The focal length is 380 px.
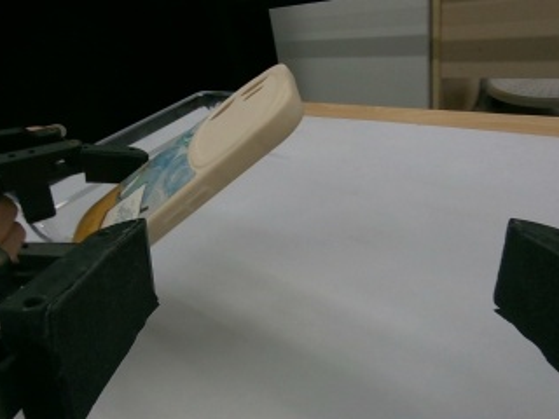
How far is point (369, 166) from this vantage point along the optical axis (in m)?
0.393

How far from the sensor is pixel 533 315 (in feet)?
0.262

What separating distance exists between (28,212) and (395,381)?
239 millimetres

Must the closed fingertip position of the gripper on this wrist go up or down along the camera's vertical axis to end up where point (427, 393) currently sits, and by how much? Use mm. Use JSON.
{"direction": "down", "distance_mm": 90}

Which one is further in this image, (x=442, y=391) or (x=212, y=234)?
(x=212, y=234)

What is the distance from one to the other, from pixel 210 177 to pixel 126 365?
0.537 feet

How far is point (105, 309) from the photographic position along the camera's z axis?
7.1 cm

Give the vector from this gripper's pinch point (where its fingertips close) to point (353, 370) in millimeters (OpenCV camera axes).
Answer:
(30, 85, 102)

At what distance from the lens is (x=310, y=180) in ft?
1.303

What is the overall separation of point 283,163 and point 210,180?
0.285 m

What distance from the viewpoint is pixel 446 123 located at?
483 millimetres

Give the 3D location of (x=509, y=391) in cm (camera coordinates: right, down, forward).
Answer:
(11.5, 9.2, 18.6)

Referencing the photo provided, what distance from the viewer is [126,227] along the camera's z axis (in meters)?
0.082

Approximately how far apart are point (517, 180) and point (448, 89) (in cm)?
134.5

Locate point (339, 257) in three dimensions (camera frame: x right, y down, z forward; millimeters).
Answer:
(47, 37, 292)

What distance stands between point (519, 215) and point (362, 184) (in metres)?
0.136

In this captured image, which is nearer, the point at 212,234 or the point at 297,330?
the point at 297,330

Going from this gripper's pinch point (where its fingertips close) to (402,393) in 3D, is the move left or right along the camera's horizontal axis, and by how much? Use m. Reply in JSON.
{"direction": "right", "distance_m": 0.053}

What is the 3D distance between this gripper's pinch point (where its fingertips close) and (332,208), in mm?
238

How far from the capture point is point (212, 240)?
1.138 ft

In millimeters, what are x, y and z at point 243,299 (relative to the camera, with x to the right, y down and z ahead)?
(-26, 66, 278)

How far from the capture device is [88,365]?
65 mm

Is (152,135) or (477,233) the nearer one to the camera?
(477,233)

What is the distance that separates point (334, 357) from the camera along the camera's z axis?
8.82 inches

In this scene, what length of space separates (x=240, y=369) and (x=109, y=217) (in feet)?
0.387

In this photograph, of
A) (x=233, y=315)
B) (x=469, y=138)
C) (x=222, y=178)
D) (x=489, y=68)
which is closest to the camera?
(x=222, y=178)

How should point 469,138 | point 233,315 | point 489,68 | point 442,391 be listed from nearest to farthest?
point 442,391 < point 233,315 < point 469,138 < point 489,68
